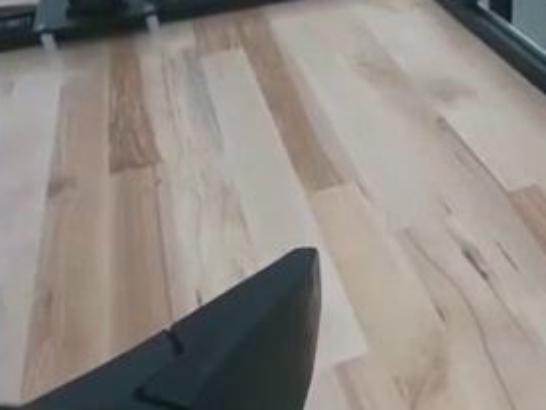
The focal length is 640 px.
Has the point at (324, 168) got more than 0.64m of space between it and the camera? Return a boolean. false
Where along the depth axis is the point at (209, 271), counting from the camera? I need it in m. Depth: 0.420m.
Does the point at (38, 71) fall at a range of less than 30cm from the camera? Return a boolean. false
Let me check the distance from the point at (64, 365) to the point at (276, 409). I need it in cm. Just about 31.9cm.
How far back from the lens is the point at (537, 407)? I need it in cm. The depth is 29.9cm.
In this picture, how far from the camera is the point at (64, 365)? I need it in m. Approximately 0.382m.
